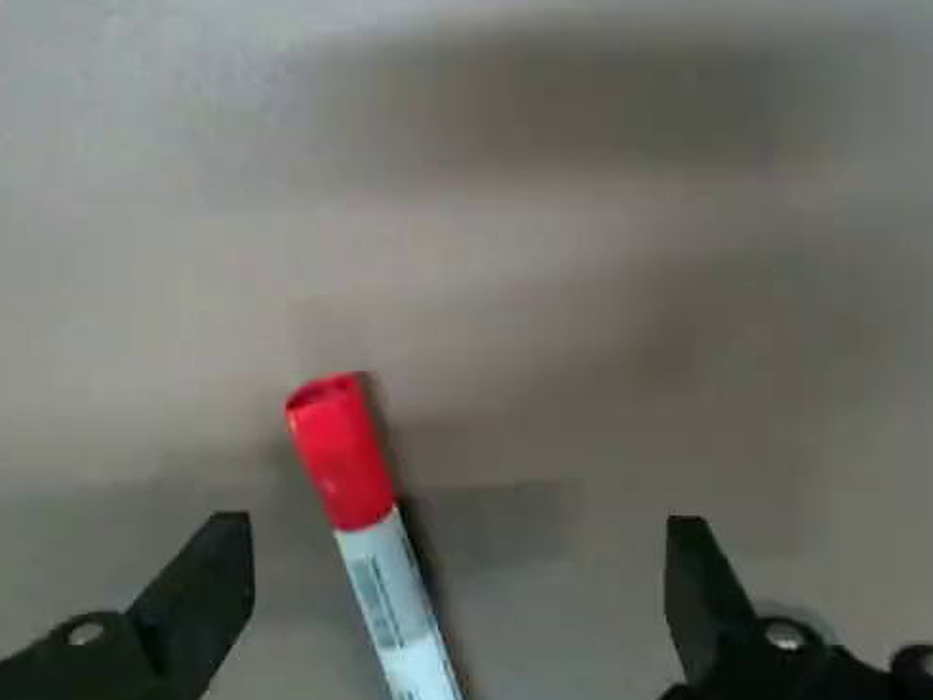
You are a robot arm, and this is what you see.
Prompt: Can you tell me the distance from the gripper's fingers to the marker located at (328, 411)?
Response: 1.5 inches.

